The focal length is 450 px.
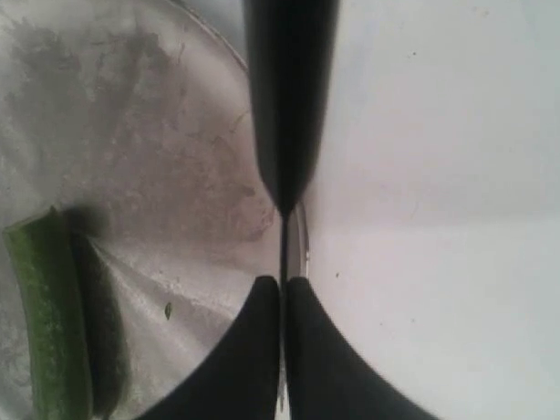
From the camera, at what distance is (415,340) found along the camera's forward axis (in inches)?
7.11

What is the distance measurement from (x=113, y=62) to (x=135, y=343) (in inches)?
5.65

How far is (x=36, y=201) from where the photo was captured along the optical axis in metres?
0.255

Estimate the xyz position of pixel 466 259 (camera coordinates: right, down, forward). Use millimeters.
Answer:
(70, 18, 170)

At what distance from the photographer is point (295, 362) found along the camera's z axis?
82 millimetres

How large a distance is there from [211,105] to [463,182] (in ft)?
0.371

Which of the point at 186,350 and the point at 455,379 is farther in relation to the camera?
the point at 186,350

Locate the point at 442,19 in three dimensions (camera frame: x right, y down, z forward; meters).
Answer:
(0.061, -0.071, 0.166)

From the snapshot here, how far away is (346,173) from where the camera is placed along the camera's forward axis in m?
0.185

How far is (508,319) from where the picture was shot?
6.55 inches

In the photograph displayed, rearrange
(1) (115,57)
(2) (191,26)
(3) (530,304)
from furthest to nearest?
(1) (115,57), (2) (191,26), (3) (530,304)

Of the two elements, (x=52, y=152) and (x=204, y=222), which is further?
(x=52, y=152)

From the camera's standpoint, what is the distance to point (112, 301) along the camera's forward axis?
9.40 inches

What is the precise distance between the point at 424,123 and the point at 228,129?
8.5cm

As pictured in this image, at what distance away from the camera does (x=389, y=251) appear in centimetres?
18.1

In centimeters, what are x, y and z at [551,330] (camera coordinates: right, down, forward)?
(9.5, 4.2, 16.1)

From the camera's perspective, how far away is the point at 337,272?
191 millimetres

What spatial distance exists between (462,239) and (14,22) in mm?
248

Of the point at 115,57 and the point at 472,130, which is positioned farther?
the point at 115,57

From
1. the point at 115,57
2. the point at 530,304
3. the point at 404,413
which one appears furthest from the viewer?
the point at 115,57

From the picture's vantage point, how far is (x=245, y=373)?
0.075 metres

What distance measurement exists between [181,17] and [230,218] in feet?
0.304

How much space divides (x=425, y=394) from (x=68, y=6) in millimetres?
243
